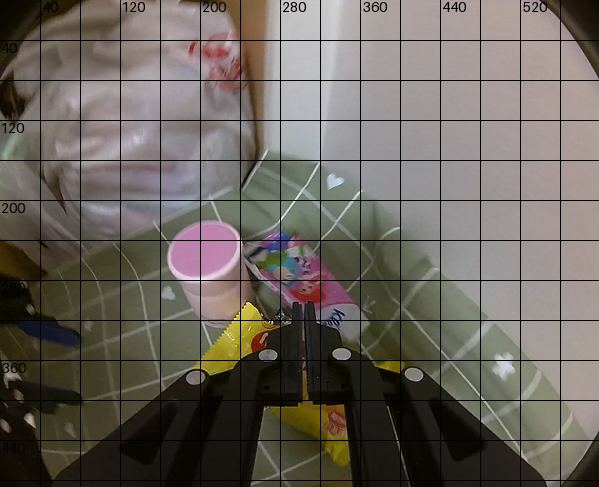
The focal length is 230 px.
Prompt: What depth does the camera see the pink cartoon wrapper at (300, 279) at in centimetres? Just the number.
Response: 17.9

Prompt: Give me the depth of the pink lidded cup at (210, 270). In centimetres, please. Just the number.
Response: 12.6

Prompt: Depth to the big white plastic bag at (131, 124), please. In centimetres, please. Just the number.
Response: 9.9

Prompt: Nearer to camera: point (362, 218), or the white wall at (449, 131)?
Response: white wall at (449, 131)

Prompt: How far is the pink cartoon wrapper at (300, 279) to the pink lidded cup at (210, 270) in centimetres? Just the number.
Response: 7.5

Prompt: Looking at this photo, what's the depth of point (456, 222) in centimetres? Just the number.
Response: 10.4

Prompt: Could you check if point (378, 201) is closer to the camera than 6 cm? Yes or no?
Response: No

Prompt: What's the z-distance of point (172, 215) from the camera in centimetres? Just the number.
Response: 15.9

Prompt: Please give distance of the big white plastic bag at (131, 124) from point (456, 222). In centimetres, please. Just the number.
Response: 20.0

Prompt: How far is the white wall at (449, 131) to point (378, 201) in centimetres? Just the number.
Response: 7.2

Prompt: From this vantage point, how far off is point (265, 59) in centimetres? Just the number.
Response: 13.5

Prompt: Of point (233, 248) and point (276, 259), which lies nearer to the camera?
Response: point (233, 248)

